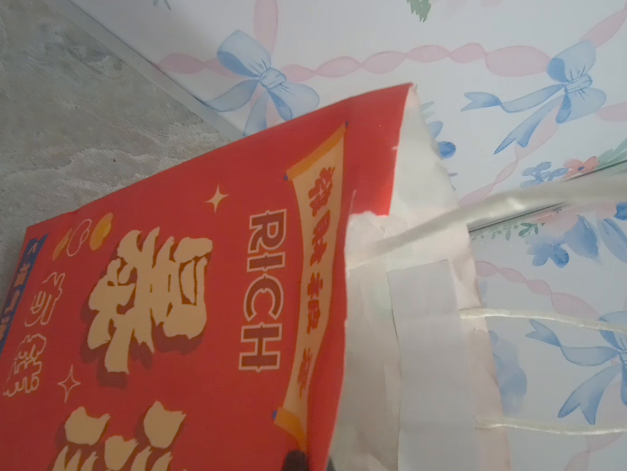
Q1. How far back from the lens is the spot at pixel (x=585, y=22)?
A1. 0.441 meters

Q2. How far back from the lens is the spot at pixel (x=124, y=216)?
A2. 0.178 meters

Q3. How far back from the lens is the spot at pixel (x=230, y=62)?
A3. 0.450 meters

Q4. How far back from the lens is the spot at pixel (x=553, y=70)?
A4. 0.494 meters

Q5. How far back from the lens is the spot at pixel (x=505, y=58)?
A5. 0.474 meters

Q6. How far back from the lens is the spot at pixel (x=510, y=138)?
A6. 0.601 meters

